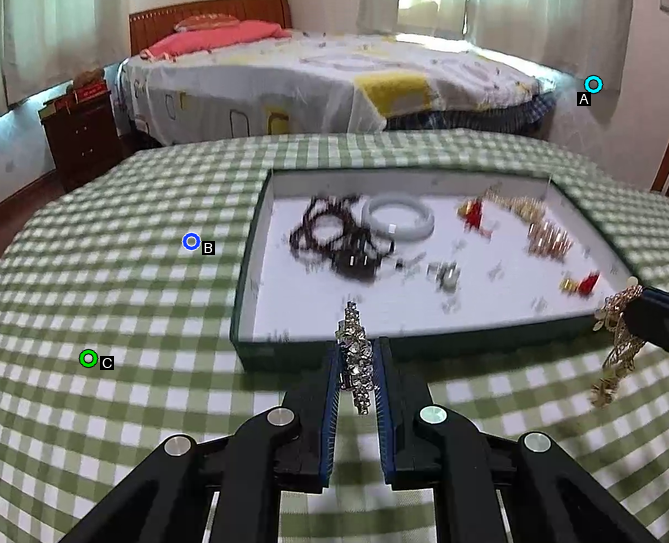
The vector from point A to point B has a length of 188 cm.
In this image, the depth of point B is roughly 30 cm.
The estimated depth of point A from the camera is 112 cm.
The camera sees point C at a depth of 20 cm.
